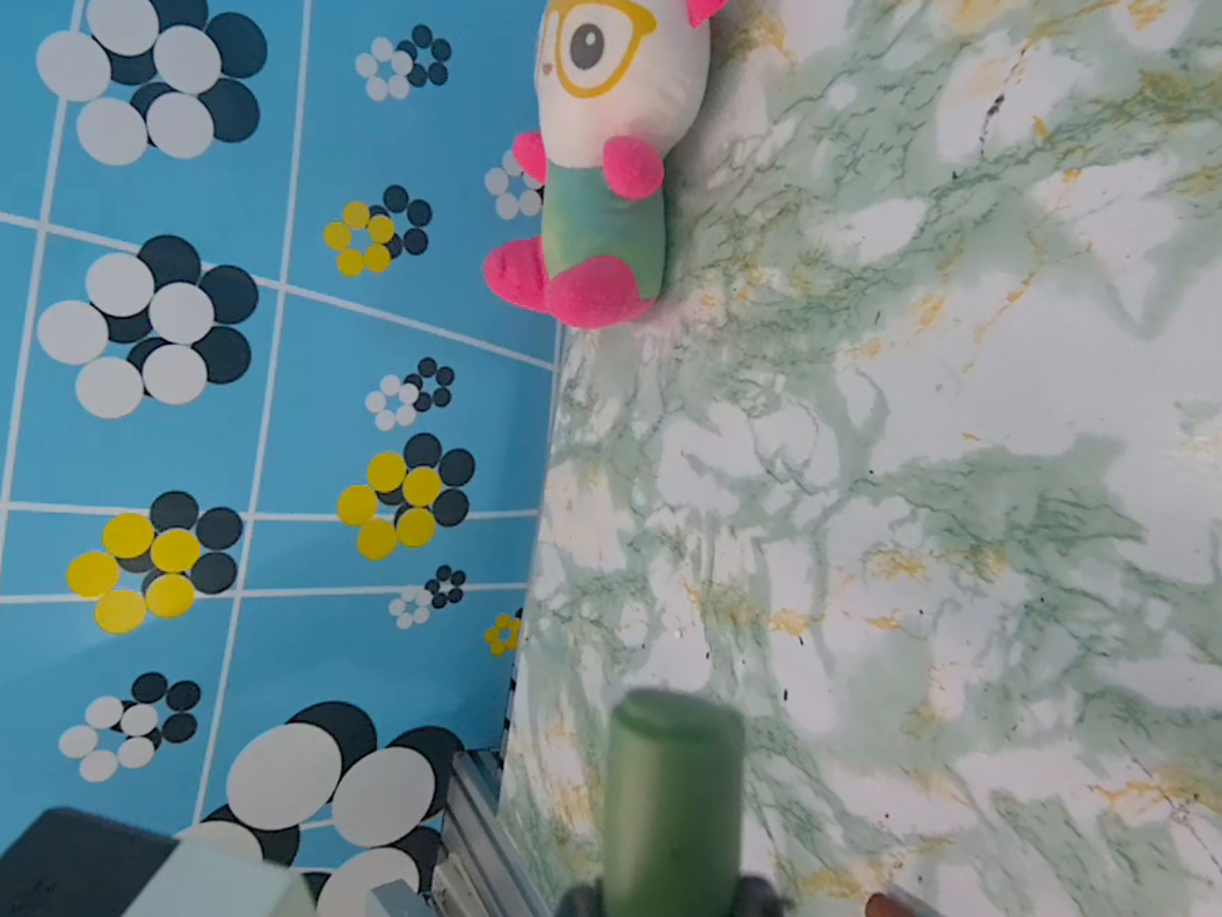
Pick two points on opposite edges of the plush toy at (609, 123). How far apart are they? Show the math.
True span ≈ 7.5 cm
Opposite edges: (538, 107), (678, 140)
Span in pixels = √((678 − 538)² + (140 − 107)²) = 144 px
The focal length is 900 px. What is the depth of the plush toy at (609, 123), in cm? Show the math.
Distance from the camera = focal length × true span ÷ span in pixels = 900 × 7.5 ÷ 144 = 46.9 cm
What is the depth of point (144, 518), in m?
0.571
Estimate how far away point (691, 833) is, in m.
0.080
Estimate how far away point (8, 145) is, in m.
0.499
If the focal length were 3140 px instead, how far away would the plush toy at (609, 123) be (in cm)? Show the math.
Distance from the camera = focal length × true span ÷ span in pixels = 3140 × 7.5 ÷ 144 = 163.5 cm
